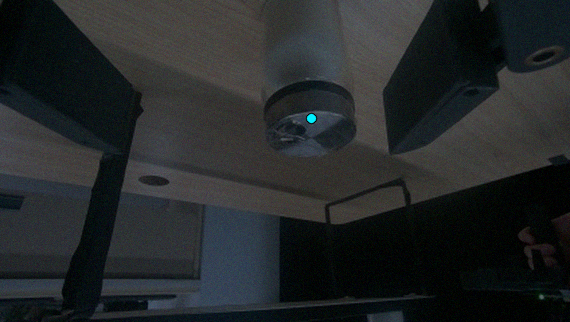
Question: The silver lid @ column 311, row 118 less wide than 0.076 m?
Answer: Yes

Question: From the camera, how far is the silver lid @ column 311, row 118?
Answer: 0.191 m

